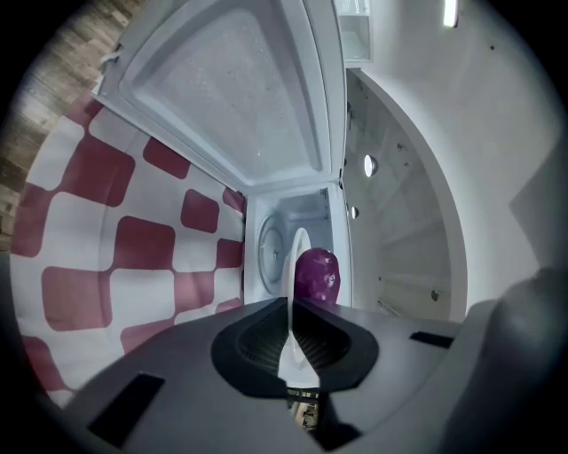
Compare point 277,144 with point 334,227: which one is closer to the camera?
Looking at point 277,144 and point 334,227, what sits nearer the lens is point 277,144.
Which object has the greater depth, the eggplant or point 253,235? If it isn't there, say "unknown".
Of the eggplant and point 253,235, the one farther from the camera is point 253,235.
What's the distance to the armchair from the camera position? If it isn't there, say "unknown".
unknown
